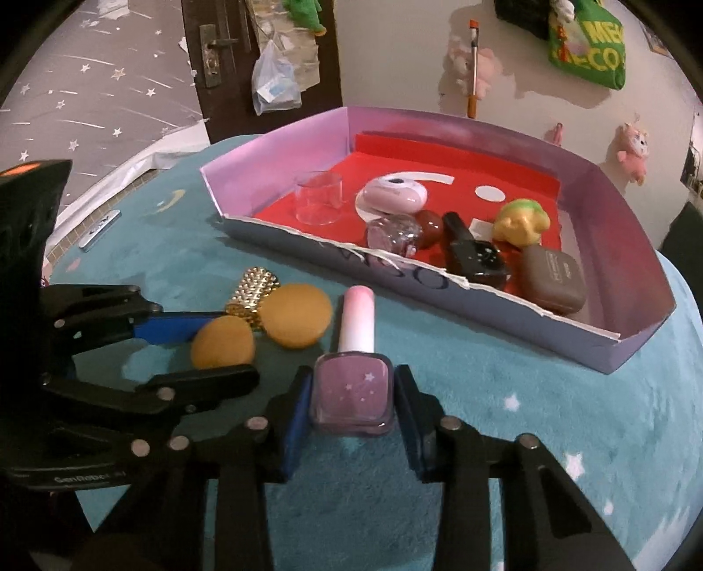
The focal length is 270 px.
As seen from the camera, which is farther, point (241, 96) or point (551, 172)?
point (241, 96)

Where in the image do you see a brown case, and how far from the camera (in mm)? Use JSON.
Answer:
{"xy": [553, 281], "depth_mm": 130}

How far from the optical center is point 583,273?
16.0 cm

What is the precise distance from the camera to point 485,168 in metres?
0.243

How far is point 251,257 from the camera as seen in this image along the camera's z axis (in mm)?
195

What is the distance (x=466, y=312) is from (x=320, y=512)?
121 millimetres

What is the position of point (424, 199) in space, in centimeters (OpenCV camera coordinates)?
(5.8, -8.6, 20.2)

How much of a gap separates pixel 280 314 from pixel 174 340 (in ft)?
0.217

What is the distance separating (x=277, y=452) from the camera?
0.071 metres

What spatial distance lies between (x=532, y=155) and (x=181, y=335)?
1.148ft

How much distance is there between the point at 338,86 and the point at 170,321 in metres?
1.452

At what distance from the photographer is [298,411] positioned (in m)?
0.089

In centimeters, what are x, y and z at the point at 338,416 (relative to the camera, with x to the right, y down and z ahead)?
(-0.5, 4.4, 10.1)

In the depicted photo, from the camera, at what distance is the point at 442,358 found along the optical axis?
0.131 m

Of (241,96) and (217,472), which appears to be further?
(241,96)

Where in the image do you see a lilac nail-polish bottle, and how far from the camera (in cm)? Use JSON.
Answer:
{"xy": [351, 390], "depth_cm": 10.6}

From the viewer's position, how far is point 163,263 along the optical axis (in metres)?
0.206

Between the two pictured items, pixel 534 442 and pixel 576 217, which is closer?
pixel 534 442

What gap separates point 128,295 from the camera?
121 mm
